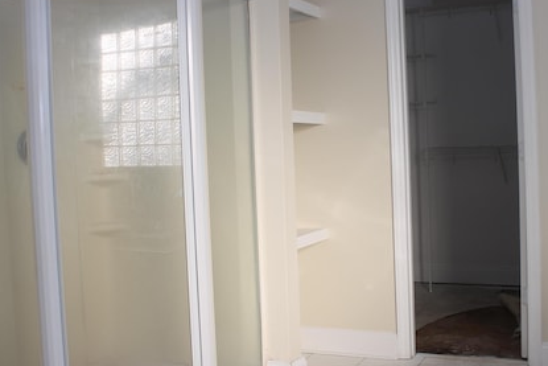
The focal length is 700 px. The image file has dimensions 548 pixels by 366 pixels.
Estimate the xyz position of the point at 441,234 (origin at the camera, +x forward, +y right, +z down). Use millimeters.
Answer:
(5279, 1277, 393)

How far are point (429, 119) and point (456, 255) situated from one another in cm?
105

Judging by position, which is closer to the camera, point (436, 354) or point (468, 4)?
point (436, 354)

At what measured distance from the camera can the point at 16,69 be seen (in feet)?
8.91

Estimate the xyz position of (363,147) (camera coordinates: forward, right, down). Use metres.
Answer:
(3.62, 0.47, -0.18)

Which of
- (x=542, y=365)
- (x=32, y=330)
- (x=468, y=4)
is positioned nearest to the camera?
(x=32, y=330)

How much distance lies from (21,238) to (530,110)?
7.43 feet

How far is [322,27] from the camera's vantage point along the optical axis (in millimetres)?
3671

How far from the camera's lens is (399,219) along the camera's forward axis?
3.55 metres

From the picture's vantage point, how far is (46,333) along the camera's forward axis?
2699mm

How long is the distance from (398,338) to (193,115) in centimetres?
163

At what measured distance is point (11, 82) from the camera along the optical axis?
274cm

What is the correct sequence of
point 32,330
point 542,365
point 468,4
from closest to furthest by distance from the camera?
point 32,330 → point 542,365 → point 468,4

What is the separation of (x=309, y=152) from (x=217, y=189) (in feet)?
3.01

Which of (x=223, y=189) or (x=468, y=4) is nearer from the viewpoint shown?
(x=223, y=189)

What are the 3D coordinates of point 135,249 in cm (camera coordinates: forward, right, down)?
(282, -54, 26)

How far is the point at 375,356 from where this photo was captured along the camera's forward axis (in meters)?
3.64

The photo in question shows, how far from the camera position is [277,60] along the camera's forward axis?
3.15m

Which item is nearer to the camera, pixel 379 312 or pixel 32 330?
pixel 32 330

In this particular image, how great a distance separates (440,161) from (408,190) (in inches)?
70.9

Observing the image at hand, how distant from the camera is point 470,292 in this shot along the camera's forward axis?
4.92 m

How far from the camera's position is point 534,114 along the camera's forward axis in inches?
126

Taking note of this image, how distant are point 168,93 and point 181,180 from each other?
0.35 metres
